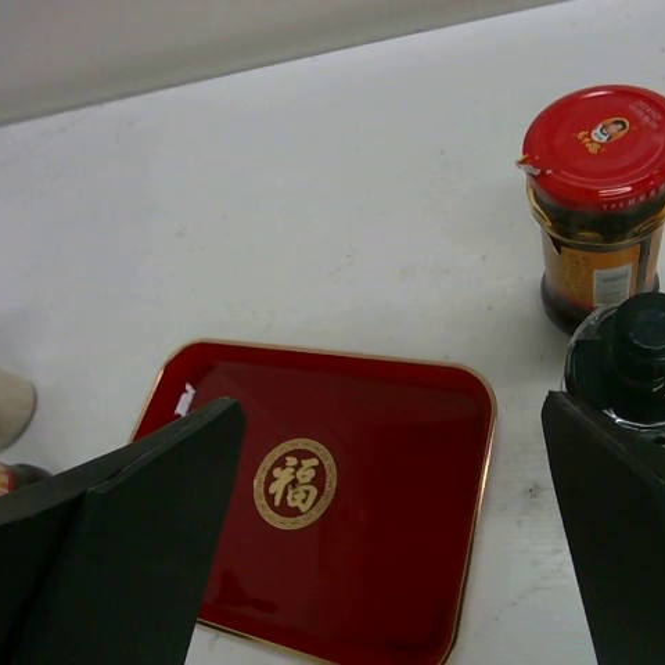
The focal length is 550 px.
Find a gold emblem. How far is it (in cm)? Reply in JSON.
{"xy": [294, 481], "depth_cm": 33.5}
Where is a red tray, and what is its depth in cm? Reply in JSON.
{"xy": [341, 567], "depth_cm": 30.3}
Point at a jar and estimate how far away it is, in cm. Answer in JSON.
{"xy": [603, 162], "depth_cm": 21.6}
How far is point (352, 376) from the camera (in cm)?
35.6
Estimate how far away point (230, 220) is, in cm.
46.4
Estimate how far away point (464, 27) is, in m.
0.50
